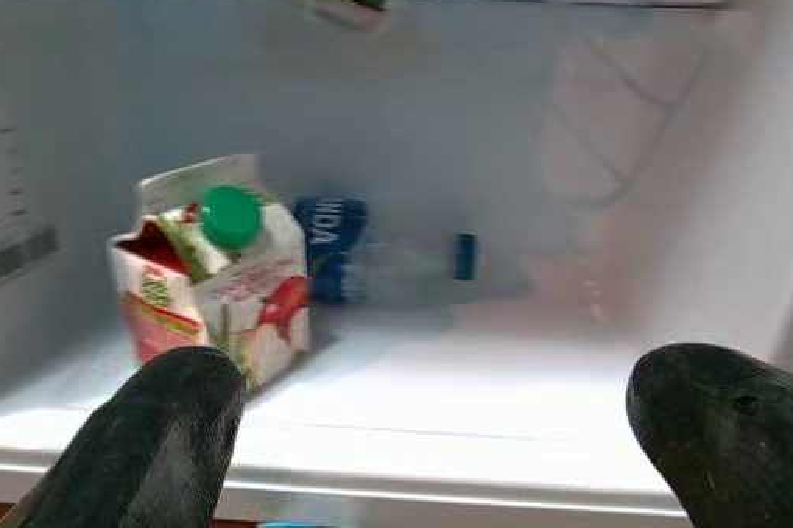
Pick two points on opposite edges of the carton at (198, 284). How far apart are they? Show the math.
Real span ≈ 9.4 cm
Edges: (121, 304), (306, 258)
Apparent span = √((306 − 121)² + (304 − 258)²) = 191 px
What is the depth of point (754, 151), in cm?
25.7
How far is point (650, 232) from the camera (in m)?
0.362
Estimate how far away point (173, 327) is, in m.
0.296
